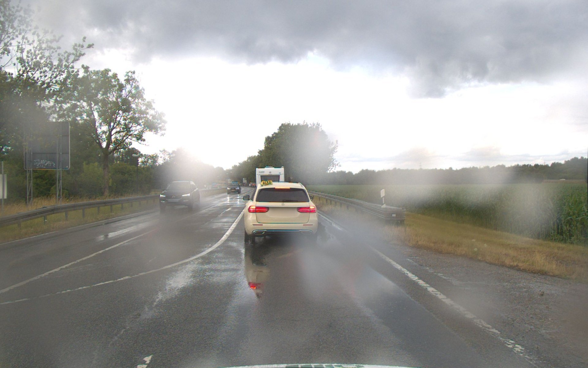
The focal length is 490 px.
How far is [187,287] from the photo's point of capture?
7.33m

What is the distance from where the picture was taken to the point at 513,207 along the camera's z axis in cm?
2137

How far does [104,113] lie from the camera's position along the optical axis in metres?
39.7

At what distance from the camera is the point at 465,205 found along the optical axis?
1076 inches

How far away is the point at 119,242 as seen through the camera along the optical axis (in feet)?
42.2

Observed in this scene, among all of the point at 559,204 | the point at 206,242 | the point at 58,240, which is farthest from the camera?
the point at 559,204

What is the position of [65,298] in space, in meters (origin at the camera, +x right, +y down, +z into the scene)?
(-3.16, 1.51, 6.69)

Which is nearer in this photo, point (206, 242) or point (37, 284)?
point (37, 284)

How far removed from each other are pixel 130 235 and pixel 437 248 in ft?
29.6

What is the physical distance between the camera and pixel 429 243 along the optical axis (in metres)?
11.7

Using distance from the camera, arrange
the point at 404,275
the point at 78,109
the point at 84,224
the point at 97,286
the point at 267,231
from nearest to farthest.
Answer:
the point at 97,286
the point at 404,275
the point at 267,231
the point at 84,224
the point at 78,109

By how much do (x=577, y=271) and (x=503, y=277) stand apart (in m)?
2.30

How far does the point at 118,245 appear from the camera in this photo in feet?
40.4

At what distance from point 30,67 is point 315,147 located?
55575 millimetres

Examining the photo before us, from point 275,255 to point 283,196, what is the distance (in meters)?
1.35

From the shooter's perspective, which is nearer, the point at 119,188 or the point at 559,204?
the point at 559,204

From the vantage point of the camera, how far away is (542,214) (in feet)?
63.4

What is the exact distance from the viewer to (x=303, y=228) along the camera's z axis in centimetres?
1147

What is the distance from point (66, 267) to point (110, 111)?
3686 centimetres

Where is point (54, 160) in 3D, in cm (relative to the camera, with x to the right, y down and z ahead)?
(-1443, -118, 2926)

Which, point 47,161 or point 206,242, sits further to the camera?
point 47,161

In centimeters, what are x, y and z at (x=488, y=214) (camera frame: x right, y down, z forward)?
(942, 157, 2460)

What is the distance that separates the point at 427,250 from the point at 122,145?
36599 mm
